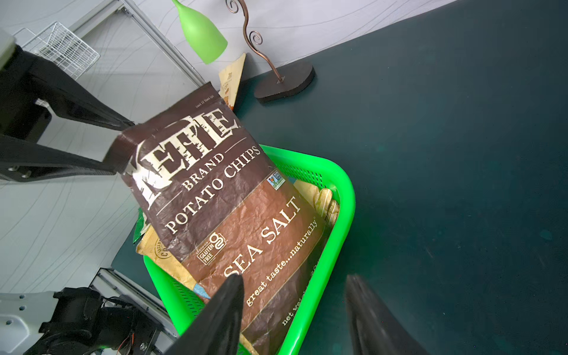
To be level with the brown Kettle bag at pixel (222, 197), the gripper must still advance 13.6cm.
The horizontal offset in the image from the tool tip to the green basket at pixel (344, 197) is 6.2cm right.
To line up with the brown Kettle bag at pixel (222, 197), the gripper must shift left.
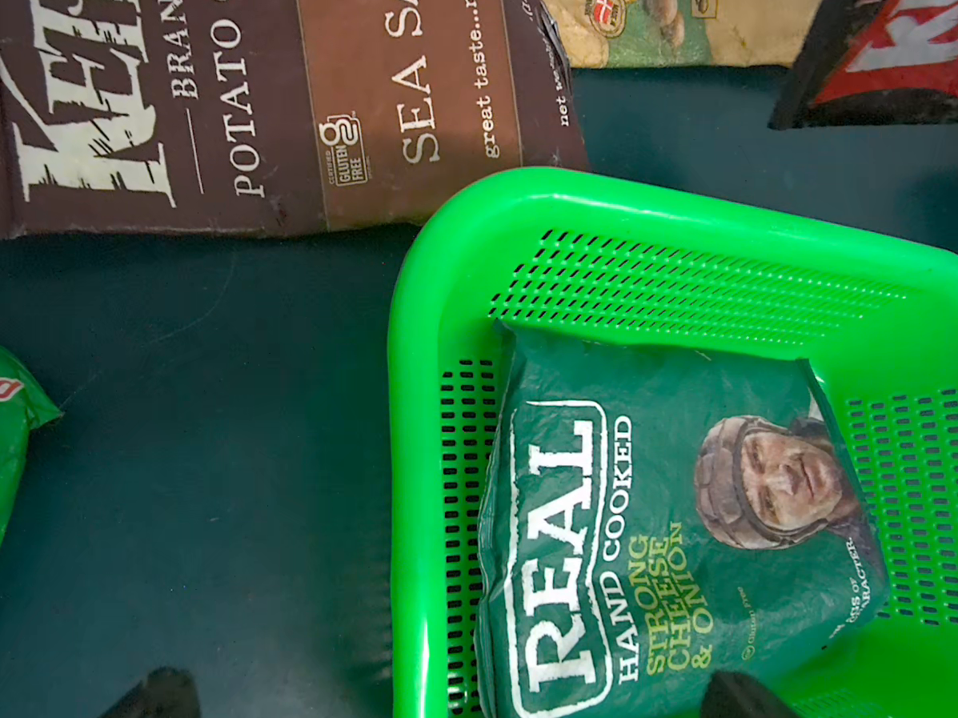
To be level with the dark green REAL bag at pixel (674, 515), the gripper must still advance 16.3cm.
The horizontal offset in the image from the tool tip to the dark green REAL bag is 11.7cm right.
To line up with the green basket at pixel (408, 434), the gripper must shift left.
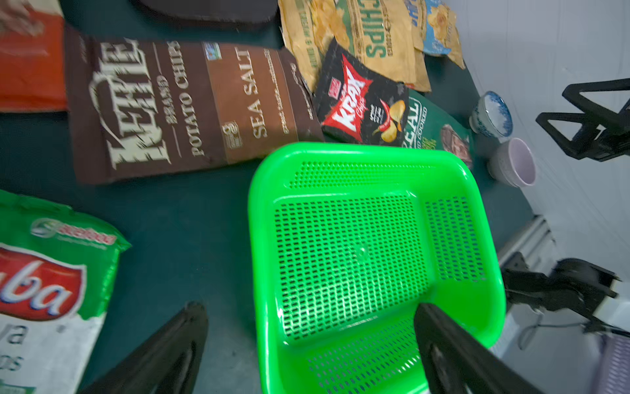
To be level with the brown Kettle bag at pixel (191, 102), the gripper must still advance 23.2cm.
The horizontal offset in the image from the tool tip to the brown Kettle bag at pixel (191, 102) is 15.1cm left.
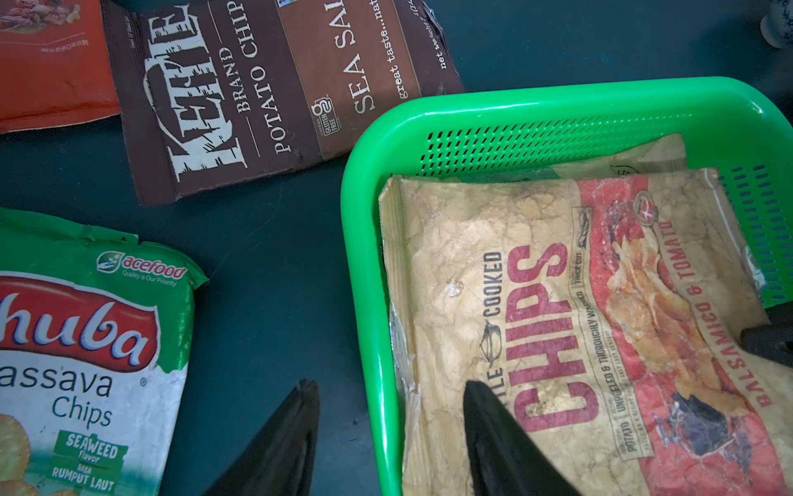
To be level with the green-and-white bag at pixel (86, 344), the gripper must still advance 8.2cm.
The horizontal offset in the image from the tool tip to the paler bag at pixel (622, 156) is 21.9cm right.
